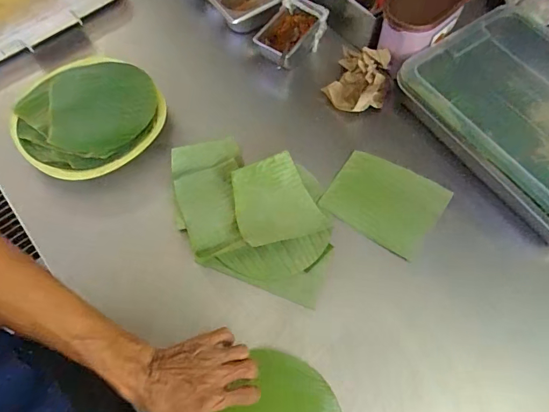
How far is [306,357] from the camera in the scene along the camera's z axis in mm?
542

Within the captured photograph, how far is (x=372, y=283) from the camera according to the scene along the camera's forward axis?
0.588 metres

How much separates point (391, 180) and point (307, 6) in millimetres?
372

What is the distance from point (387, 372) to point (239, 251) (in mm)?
260

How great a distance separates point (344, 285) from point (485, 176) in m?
0.291

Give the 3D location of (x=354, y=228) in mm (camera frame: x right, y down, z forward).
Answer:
(123, 34, 620)

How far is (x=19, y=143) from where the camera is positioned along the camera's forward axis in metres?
0.657

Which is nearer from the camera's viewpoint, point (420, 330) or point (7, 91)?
point (420, 330)

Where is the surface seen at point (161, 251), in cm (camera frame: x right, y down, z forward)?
(-17.1, 7.0, 61.2)

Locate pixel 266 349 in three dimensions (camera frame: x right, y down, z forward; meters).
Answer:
(-0.011, 0.195, 0.546)

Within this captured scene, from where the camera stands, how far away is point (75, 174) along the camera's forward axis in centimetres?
64.0

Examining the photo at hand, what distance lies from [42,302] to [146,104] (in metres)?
0.388

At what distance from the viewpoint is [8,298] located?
37.8cm

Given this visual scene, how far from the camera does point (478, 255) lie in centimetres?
60.6

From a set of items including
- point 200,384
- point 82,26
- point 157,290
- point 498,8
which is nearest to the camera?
point 200,384

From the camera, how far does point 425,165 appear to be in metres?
0.693

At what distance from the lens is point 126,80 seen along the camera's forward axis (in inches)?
28.48

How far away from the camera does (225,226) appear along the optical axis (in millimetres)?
615

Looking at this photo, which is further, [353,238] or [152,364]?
[353,238]

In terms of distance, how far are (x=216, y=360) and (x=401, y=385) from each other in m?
0.246

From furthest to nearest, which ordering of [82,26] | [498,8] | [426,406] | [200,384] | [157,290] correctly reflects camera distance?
[82,26] > [498,8] > [157,290] > [426,406] > [200,384]

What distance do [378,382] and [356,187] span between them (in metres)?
0.288

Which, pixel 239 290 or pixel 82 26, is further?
pixel 82 26
